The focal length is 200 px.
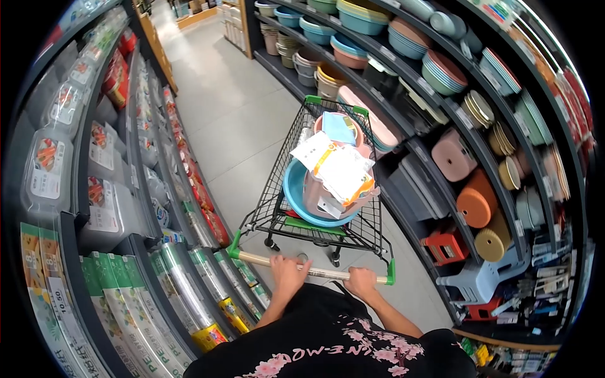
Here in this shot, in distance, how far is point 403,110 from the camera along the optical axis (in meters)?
1.026

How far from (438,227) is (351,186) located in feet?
3.384

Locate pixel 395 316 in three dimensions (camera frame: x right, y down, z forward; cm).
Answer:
(24.0, 33.4, 40.7)

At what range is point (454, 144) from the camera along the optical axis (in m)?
0.847

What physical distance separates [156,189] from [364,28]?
1.352 meters

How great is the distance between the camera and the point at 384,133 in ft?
3.835

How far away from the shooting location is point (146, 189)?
49.1 cm

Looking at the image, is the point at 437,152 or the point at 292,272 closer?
the point at 292,272

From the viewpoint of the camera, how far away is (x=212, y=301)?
0.527 m

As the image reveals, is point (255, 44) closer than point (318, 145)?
No

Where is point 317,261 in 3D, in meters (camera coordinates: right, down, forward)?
(0.083, 0.540, 1.465)

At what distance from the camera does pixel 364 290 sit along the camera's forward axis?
486 millimetres

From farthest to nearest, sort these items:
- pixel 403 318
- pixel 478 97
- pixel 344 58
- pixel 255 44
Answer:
pixel 255 44, pixel 344 58, pixel 478 97, pixel 403 318

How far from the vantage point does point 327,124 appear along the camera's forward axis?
920 millimetres

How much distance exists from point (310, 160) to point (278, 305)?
494mm

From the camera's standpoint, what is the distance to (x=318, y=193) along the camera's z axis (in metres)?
0.704

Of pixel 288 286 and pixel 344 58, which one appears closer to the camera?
pixel 288 286

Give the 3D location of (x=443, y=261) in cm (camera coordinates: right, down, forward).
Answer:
(109.5, 54.9, 120.6)

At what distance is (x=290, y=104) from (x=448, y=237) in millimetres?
1853

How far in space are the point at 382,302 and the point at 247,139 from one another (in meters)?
1.831

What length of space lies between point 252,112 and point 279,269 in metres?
1.873

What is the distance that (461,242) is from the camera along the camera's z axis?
1014 mm

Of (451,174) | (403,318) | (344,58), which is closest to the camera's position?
(403,318)
